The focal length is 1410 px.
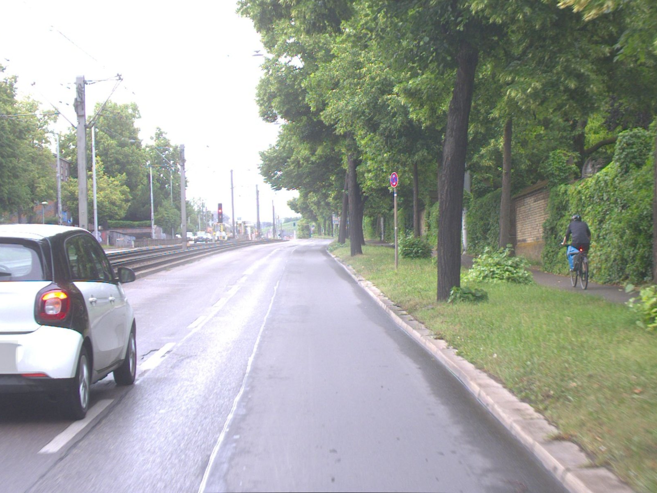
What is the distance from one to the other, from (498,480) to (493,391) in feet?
12.2

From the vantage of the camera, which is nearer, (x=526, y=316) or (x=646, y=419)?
(x=646, y=419)

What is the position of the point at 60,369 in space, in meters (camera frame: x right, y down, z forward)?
(-1.88, 0.86, 9.90)

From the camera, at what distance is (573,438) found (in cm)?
928

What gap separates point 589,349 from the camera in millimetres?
13920

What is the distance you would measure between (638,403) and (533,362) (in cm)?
312

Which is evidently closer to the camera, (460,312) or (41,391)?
(41,391)

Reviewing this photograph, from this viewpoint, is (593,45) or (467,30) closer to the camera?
(593,45)

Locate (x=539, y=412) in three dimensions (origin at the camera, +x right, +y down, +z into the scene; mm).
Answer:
(1617, 1263, 10786)

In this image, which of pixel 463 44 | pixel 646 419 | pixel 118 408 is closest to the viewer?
pixel 646 419

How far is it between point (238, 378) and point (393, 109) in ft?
85.9

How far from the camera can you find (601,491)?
7.59 m

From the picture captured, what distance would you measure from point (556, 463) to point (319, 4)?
13486mm

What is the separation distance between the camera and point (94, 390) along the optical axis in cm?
1114

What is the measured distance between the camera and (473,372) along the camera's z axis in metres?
13.7

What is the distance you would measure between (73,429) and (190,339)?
27.9ft

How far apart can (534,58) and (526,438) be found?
12503 millimetres

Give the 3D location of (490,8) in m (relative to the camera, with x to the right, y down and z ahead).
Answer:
(2.18, -3.16, 18.85)

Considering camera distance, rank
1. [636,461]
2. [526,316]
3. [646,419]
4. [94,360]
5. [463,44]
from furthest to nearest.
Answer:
[463,44], [526,316], [94,360], [646,419], [636,461]

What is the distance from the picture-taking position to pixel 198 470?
881 centimetres

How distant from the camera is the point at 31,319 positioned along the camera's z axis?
992 centimetres

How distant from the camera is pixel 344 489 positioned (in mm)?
8200

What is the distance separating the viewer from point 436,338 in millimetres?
17742
